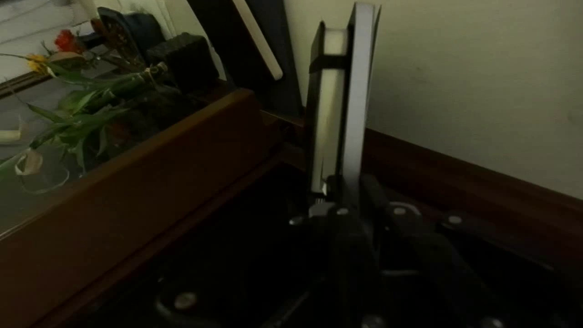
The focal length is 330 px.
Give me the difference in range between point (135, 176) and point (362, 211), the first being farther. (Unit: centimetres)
17.4
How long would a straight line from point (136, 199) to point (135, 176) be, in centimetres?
2.5
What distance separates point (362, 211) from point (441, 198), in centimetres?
18.6
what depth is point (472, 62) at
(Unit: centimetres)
23.8
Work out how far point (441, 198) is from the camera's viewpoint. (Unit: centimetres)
30.8
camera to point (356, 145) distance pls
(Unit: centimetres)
16.4
